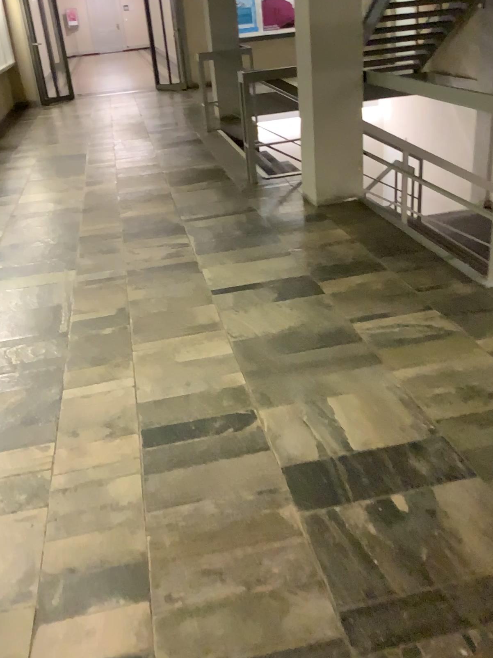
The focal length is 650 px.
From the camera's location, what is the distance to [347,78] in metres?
4.55

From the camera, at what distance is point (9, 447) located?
2.41m

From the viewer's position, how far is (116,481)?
7.16ft

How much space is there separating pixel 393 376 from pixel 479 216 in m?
1.27

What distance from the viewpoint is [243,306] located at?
3.35 m

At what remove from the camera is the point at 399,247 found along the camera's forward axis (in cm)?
392

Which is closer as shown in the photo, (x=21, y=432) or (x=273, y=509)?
(x=273, y=509)

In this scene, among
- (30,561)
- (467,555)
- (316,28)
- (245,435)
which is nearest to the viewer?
(467,555)

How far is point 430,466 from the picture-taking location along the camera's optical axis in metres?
2.10

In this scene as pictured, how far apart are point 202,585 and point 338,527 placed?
426 millimetres

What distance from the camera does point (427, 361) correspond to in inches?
106

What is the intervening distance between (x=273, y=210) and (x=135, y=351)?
84.8 inches

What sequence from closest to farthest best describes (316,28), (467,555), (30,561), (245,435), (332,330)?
1. (467,555)
2. (30,561)
3. (245,435)
4. (332,330)
5. (316,28)

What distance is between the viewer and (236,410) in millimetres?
2501

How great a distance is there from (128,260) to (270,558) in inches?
106

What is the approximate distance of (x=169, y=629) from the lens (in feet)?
5.34

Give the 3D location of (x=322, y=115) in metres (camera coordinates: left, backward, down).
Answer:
(-0.55, -4.67, -1.53)

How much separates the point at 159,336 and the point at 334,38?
266 cm

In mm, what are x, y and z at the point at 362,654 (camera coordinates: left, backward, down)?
(-270, -1525, 754)

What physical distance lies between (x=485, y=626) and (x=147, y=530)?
0.96 m

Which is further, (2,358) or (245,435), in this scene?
(2,358)

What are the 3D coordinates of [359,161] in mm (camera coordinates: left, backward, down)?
(-831, -4783, -1230)

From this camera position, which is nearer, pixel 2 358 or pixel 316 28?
pixel 2 358
